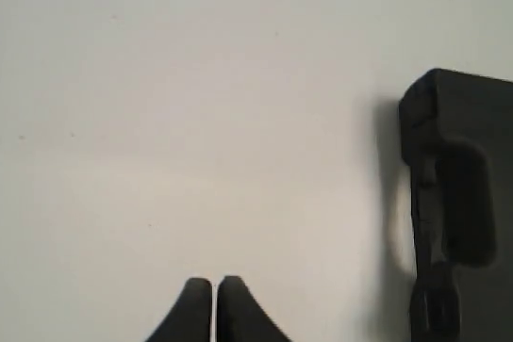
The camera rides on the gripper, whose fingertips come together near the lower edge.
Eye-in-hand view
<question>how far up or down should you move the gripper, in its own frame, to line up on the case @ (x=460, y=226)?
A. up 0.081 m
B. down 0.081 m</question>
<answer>B</answer>
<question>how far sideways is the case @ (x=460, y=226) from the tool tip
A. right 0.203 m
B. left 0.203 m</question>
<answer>A</answer>
